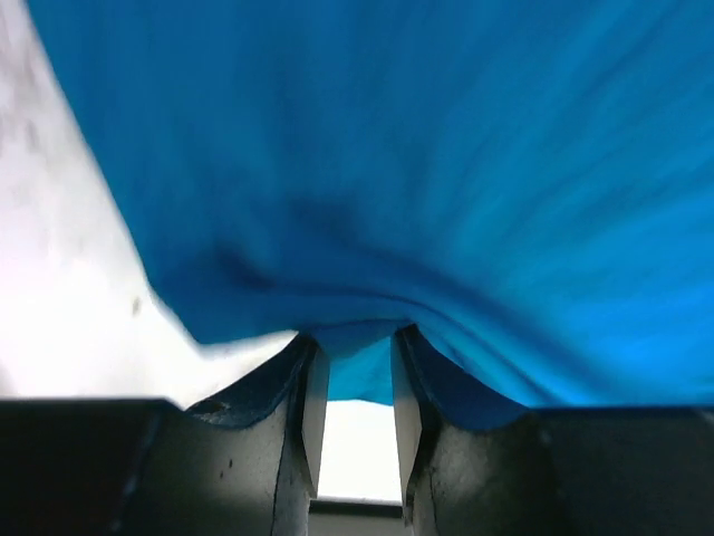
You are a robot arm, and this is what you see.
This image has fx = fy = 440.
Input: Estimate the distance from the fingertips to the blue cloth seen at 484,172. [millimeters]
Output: 66 millimeters
